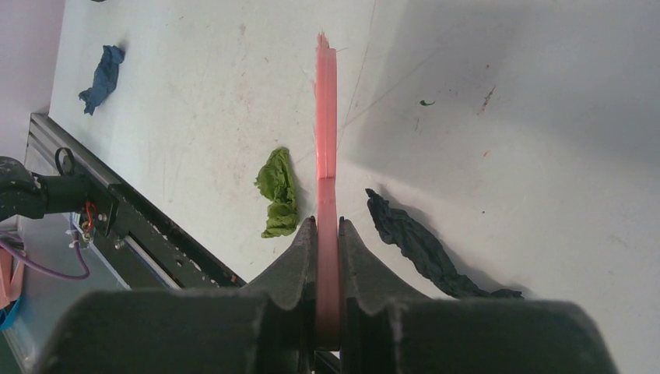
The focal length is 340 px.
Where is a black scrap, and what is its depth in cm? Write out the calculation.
Pixel: (401, 231)
Opposite edges: (422, 275), (442, 246)
Size in pixels = √((442 − 422)² + (275 − 246)²) = 35 px
True size ≈ 2.9 cm
Distance from the camera = focal length × true size ÷ size in pixels = 340 × 2.9 ÷ 35 = 28.2 cm
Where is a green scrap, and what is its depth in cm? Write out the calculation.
Pixel: (275, 185)
Opposite edges: (261, 194), (294, 190)
Size in pixels = √((294 − 261)² + (194 − 190)²) = 33 px
True size ≈ 3.6 cm
Distance from the camera = focal length × true size ÷ size in pixels = 340 × 3.6 ÷ 33 = 37.1 cm
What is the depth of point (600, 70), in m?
0.216
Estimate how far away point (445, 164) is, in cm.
26.9
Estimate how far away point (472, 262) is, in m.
0.259
